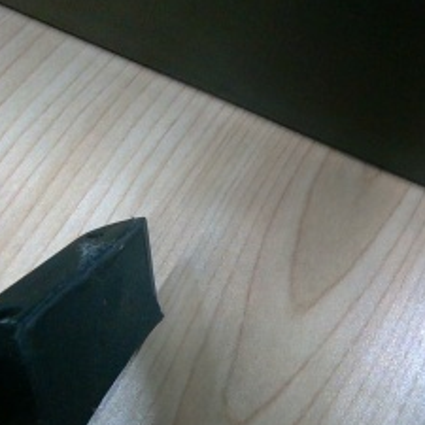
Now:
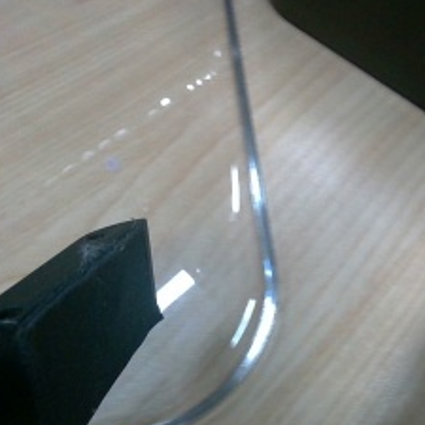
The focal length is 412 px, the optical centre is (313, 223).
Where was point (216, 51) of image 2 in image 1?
out of view
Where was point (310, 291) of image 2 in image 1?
hidden
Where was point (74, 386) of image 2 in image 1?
on the gripper
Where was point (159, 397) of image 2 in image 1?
out of view
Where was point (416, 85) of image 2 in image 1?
[126, 42]
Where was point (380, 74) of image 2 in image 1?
[92, 38]
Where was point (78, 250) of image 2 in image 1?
on the gripper
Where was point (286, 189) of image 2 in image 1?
out of view
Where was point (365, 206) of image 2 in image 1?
[77, 205]
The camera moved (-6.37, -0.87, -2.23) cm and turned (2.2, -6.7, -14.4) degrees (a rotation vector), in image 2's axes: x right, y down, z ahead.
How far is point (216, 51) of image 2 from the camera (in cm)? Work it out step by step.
Same point in image 1: out of view, so can't triangulate
Depth by eye ≈ 16.8 cm
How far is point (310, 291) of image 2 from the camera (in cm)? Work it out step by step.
Same point in image 1: hidden, so can't triangulate
Depth by eye ≈ 12.2 cm
